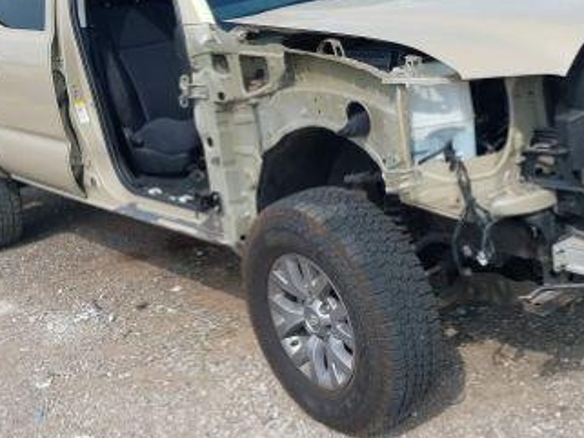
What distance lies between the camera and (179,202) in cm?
472

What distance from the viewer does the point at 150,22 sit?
545 cm

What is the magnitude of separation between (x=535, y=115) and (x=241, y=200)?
1336 millimetres

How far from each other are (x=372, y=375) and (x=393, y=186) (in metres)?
0.65

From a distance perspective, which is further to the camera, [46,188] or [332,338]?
[46,188]

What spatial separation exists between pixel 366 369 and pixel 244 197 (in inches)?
40.1

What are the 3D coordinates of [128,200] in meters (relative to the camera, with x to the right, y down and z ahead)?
(-0.78, -0.09, 5.03)

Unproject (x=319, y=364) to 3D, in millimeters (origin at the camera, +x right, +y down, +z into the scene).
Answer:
(102, 533, 3840)

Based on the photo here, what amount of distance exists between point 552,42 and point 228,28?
4.78 ft

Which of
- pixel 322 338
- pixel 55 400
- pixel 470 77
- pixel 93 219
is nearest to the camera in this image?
pixel 470 77

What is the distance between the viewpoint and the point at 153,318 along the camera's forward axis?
5261 millimetres

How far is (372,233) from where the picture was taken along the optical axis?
3512 mm

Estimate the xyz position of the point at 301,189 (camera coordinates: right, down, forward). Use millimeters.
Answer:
(37, -118, 4188)

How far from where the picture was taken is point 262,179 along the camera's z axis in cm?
412

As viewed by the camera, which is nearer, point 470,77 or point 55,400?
point 470,77

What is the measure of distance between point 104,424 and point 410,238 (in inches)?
58.5

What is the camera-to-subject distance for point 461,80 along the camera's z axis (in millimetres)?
3340

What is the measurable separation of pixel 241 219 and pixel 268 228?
0.50 meters

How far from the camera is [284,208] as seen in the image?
3.72 m

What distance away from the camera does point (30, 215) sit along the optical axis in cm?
750

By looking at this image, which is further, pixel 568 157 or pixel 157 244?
pixel 157 244

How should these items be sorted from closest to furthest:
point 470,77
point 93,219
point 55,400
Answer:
point 470,77, point 55,400, point 93,219

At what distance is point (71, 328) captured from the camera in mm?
5352
